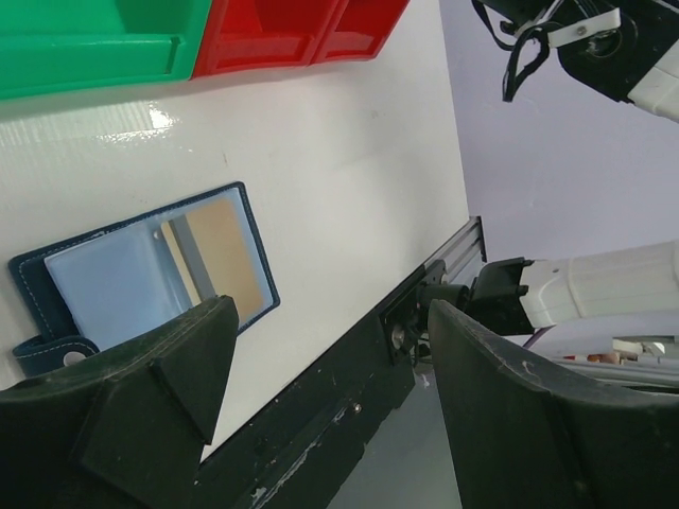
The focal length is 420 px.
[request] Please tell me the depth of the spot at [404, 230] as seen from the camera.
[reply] 21.2 in
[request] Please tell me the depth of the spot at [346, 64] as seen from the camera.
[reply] 17.1 in
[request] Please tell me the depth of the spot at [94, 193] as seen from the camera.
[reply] 8.9 in
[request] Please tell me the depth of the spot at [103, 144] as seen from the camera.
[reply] 9.1 in
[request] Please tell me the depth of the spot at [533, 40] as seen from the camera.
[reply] 11.8 in
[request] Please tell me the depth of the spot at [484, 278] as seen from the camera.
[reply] 19.5 in
